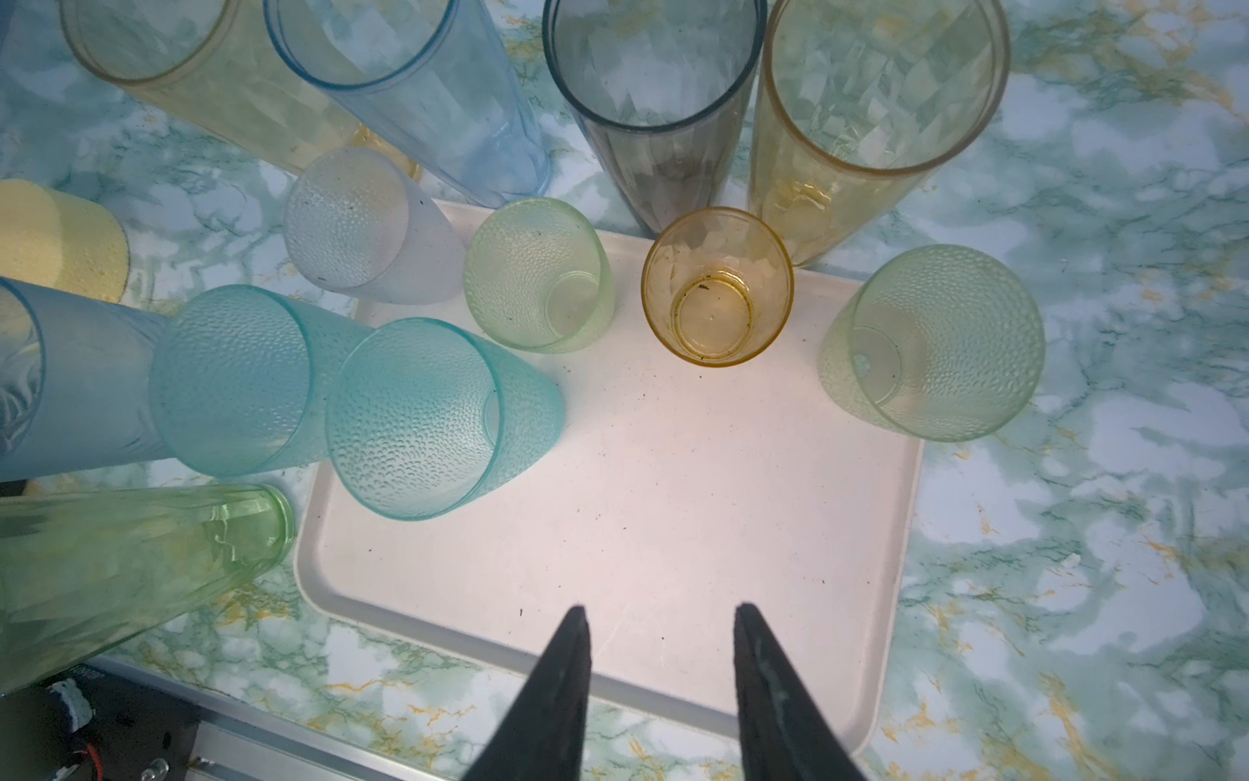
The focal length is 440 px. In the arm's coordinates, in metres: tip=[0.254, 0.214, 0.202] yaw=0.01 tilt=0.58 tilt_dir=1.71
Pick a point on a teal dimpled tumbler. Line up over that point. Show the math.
Teal dimpled tumbler: pixel (420, 420)
Spot straight below the gripper: (680, 496)
Offset right in the image ≈ -0.106 m
Offset up in the image ≈ 0.045 m
Image right, in the arm's axes = (cos(yaw), sin(yaw)) = (cos(0.01), sin(0.01)) = (1.000, 0.010)
Image up, in the arm's axes = (-sin(yaw), cos(yaw)) = (-0.010, 1.000)
Move = offset right × image right + offset up × image up = -0.106 × (1.000, 0.010) + 0.045 × (-0.010, 1.000) = (-0.106, 0.044) m
Target = tip + move = (0.254, 0.214) + (-0.106, 0.044) = (0.148, 0.258) m
Distance to move = √((-0.106)² + 0.044²) = 0.115 m
Already lined up (within 0.02 m)? 0.115 ≥ 0.02, so no
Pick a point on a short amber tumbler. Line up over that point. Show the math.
Short amber tumbler: pixel (717, 287)
Spot straight below the gripper: (680, 496)
Offset right in the image ≈ 0.025 m
Offset up in the image ≈ 0.127 m
Image right, in the arm's axes = (cos(yaw), sin(yaw)) = (cos(0.01), sin(0.01)) = (1.000, 0.010)
Image up, in the arm's axes = (-sin(yaw), cos(yaw)) = (-0.010, 1.000)
Move = offset right × image right + offset up × image up = 0.025 × (1.000, 0.010) + 0.127 × (-0.010, 1.000) = (0.024, 0.127) m
Target = tip + move = (0.254, 0.214) + (0.024, 0.127) = (0.278, 0.341) m
Distance to move = √(0.024² + 0.127²) = 0.129 m
Already lined up (within 0.02 m)? 0.129 ≥ 0.02, so no
